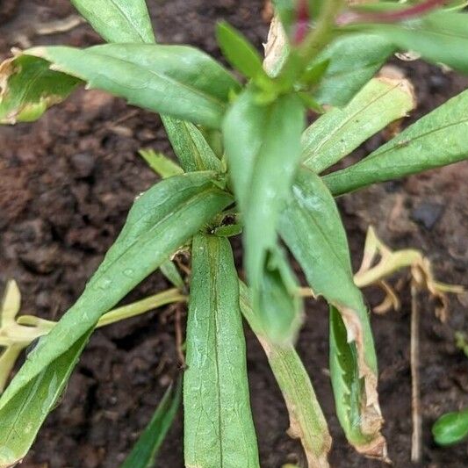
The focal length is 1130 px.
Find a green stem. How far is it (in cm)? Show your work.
Pixel: (117, 312)
Opposite edges: (18, 322), (185, 298)
Apparent size = √((185 − 18)² + (322 − 298)²) = 169 px
Actual size ≈ 3.5 cm
Distance from the camera = focal length × actual size / apparent size = 1130 × 3.5 / 169 = 23.4 cm
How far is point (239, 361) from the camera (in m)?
0.202
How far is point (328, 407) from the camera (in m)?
0.250
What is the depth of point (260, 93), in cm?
17.9
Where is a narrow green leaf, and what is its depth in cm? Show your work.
Pixel: (342, 293)
Opposite edges: (300, 172), (377, 457)
Apparent size = √((377 − 300)² + (457 − 172)²) = 295 px
Actual size ≈ 4.9 cm
Distance from the camera = focal length × actual size / apparent size = 1130 × 4.9 / 295 = 18.8 cm
